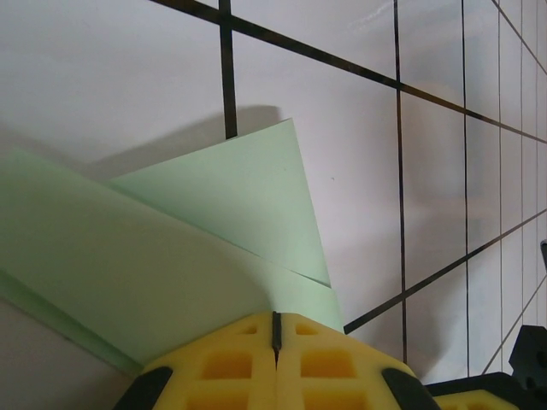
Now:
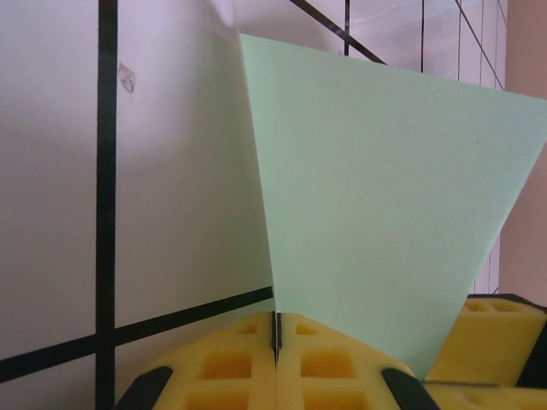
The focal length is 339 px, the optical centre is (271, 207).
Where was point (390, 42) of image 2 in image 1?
[434, 72]
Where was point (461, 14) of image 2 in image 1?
[499, 14]
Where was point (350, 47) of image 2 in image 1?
[402, 92]
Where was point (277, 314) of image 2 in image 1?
on the gripper
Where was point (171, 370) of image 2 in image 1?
on the gripper
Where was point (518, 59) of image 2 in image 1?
out of view
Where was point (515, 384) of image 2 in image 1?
out of view
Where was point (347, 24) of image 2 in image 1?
[398, 72]
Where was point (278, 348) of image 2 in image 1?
on the gripper
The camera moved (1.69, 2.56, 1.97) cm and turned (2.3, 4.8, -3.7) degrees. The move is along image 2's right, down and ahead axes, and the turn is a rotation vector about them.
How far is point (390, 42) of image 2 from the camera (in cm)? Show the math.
Match in image 1: (434, 72)
Lens distortion: small
Corrected for the turn = (434, 72) rotated by (-2.3, -4.8, 3.7) degrees = (406, 101)
Shift in y = 101 - 42 = 59 px
Pixels from centre = 101 - 207 = -106 px
Depth = (focal length × move down - pixels from centre × move ahead) / shift = (339 × 2.56 - (-106) × 1.97) / 59 = (867.84 - (-208.82)) / 59 = 1076.66 / 59 = 18.2 cm
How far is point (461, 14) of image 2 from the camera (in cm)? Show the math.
Match in image 1: (499, 14)
Lens distortion: small
Corrected for the turn = (499, 14) rotated by (-2.3, -4.8, 3.7) degrees = (466, 54)
Shift in y = 54 - 14 = 40 px
Pixels from centre = 54 - 207 = -153 px
Depth = (focal length × move down - pixels from centre × move ahead) / shift = (339 × 2.56 - (-153) × 1.97) / 40 = (867.84 - (-301.41)) / 40 = 1169.25 / 40 = 29.2 cm
